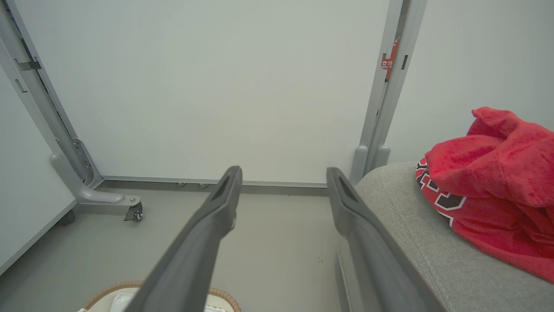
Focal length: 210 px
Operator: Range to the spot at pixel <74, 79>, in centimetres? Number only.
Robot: 61.0
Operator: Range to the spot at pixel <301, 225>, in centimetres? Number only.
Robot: 72.0
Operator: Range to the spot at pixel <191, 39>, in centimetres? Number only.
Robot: 54.0
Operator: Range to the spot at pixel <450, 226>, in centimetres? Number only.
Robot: 26.4
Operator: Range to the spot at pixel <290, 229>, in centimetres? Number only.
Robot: 70.4
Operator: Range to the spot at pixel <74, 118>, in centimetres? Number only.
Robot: 68.2
